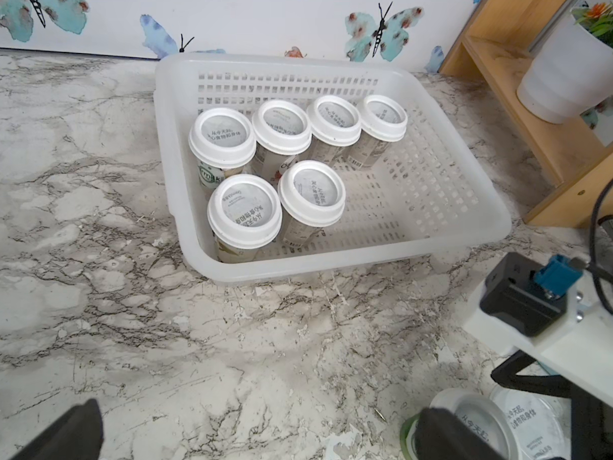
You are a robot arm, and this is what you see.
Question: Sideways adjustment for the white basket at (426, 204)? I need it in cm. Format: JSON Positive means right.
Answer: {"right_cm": 20.6}

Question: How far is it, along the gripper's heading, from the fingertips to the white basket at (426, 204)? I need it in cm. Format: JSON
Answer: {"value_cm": 32.0}

